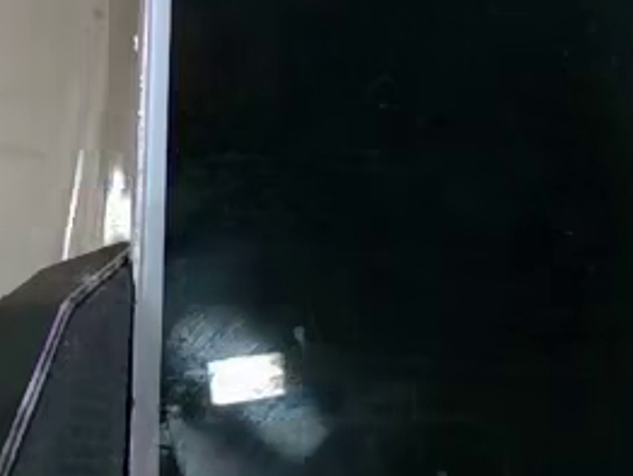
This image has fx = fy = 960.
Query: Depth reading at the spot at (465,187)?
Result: 9 centimeters.
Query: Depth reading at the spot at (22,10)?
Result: 12 centimeters.
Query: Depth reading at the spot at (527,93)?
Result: 10 centimeters.
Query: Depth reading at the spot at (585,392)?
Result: 9 centimeters.
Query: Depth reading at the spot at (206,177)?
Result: 10 centimeters.
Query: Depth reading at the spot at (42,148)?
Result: 12 centimeters.
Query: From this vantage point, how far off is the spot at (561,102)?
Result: 10 centimeters.
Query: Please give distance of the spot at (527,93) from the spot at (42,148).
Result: 6 centimeters.
